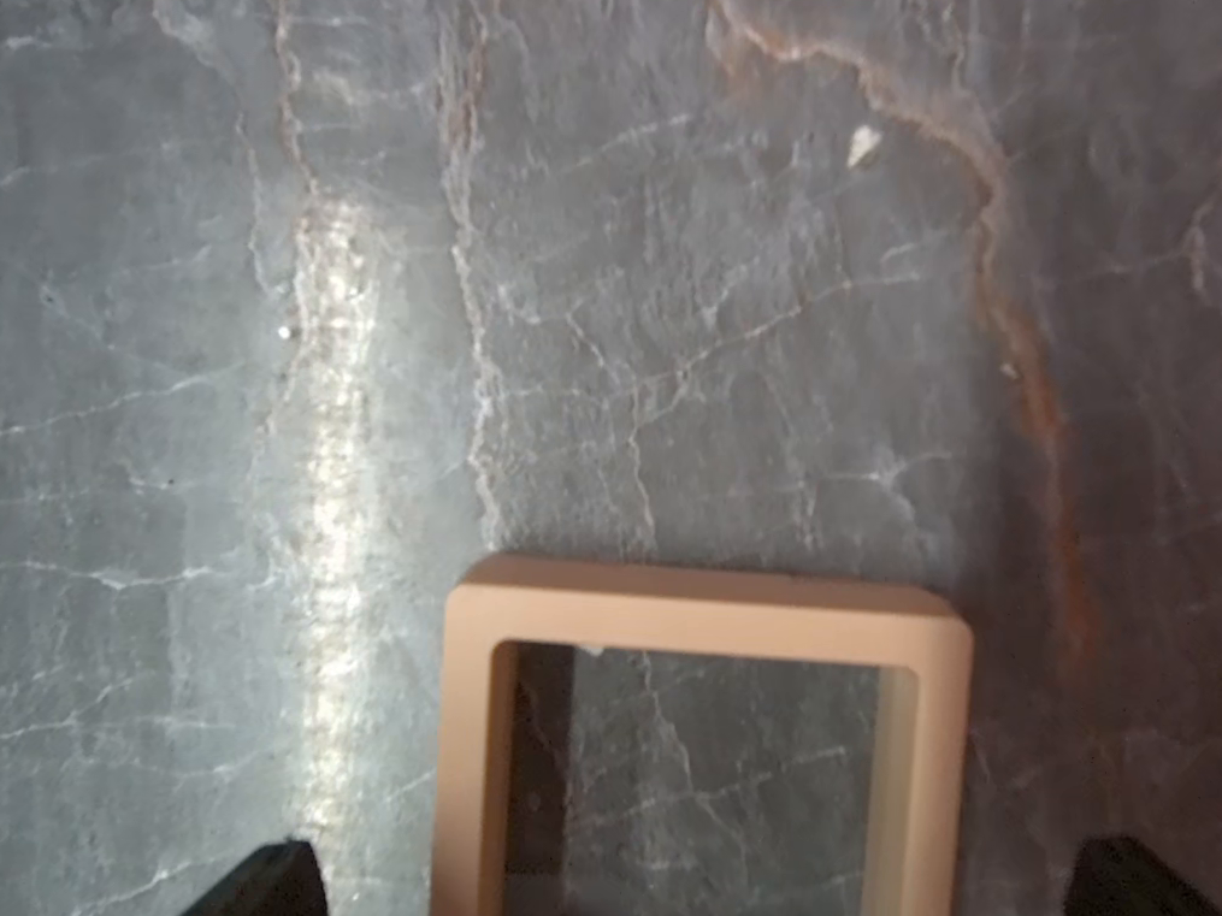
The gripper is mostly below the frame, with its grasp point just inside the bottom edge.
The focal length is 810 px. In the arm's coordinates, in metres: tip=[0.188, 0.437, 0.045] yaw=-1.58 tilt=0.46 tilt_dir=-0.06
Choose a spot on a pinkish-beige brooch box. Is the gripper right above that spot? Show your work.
Pinkish-beige brooch box: at (698, 606)
Where the gripper would land: (681, 782)
Gap right in the image ≈ 0.002 m
Gap up in the image ≈ 0.029 m
Image right, in the arm's axes = (cos(yaw), sin(yaw)) = (cos(-1.58), sin(-1.58)) = (-0.009, -1.000)
Image up, in the arm's axes = (-sin(yaw), cos(yaw)) = (1.000, -0.009)
Move = gap right · image right + gap up · image up = 0.002 · (-0.009, -1.000) + 0.029 · (1.000, -0.009) = (0.029, -0.002) m
New position = tip + move = (0.188, 0.437) + (0.029, -0.002) = (0.217, 0.435) m
Distance to move = √(0.029² + (-0.002)²) = 0.029 m
Lined up (within 0.02 m)? 0.029 ≥ 0.02, so no
